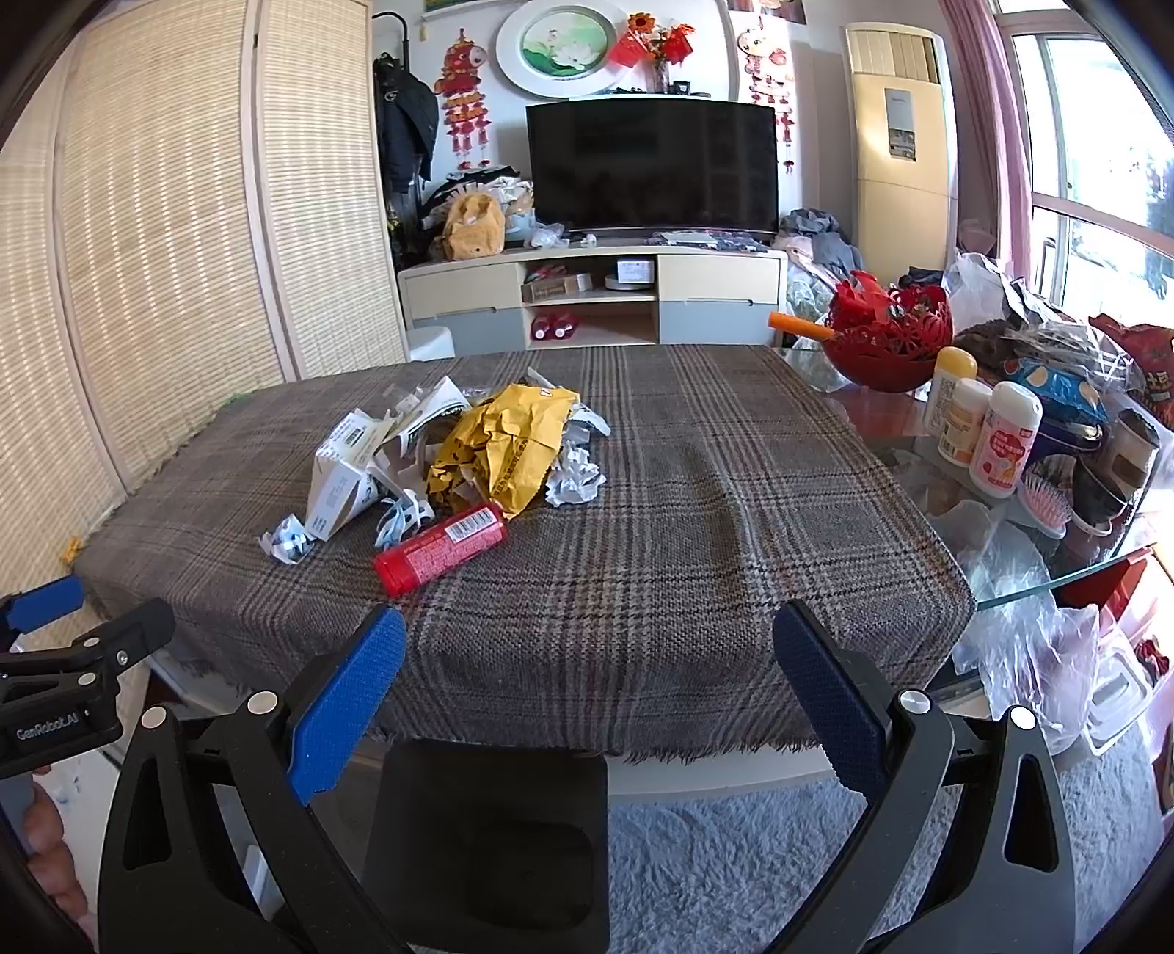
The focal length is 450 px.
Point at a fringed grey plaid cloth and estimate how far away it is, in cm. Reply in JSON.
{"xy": [617, 624], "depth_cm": 24.6}
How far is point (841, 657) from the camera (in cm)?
7.7
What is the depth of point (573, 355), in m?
0.641
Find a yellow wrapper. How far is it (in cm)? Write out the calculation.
Location: (503, 442)
Endpoints: (456, 425), (550, 466)
Size in pixels = √((550 − 456)² + (466 − 425)²) = 103 px
Physical size ≈ 7.1 cm
Distance from the camera = focal length × physical size / size in pixels = 450 × 7.1 / 103 = 31.0 cm
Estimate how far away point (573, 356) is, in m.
0.634
